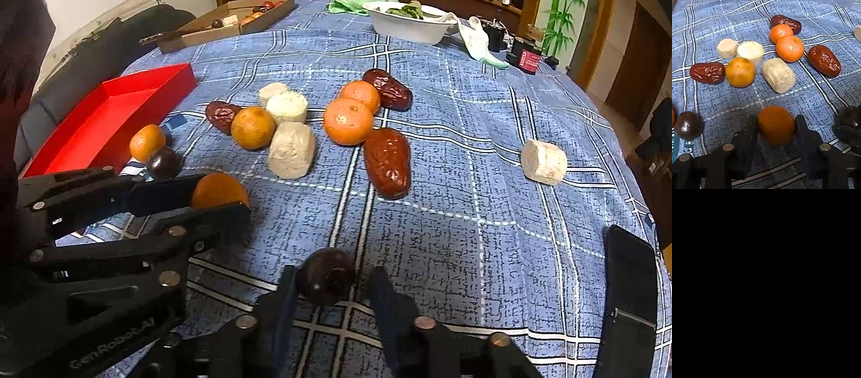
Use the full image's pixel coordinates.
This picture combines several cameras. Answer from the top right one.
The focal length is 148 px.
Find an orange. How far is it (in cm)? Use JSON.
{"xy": [776, 124], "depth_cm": 10.5}
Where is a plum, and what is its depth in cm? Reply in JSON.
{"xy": [849, 117], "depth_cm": 12.4}
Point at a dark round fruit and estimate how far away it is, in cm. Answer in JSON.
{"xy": [688, 125], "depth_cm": 11.4}
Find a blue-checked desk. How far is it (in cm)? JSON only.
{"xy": [849, 19], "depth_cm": 27.4}
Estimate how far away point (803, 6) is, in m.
0.286
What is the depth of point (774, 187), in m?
0.099
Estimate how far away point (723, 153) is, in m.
0.070
